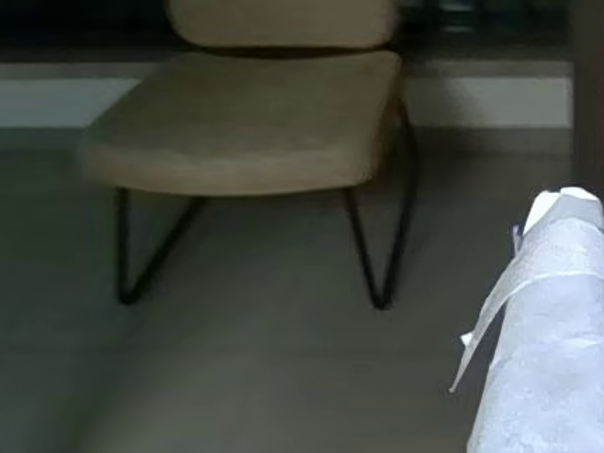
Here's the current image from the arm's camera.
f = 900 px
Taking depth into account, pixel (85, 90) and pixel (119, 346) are 0.95 metres apart.
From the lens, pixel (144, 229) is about 2.48 metres away.
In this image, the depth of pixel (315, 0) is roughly 2.27 metres.
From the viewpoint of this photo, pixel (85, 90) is 2.80 metres away.
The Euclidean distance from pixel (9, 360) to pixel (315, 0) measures 1.08 metres.
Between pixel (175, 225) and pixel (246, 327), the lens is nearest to pixel (246, 327).
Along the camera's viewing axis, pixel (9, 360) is 2.16 metres out.
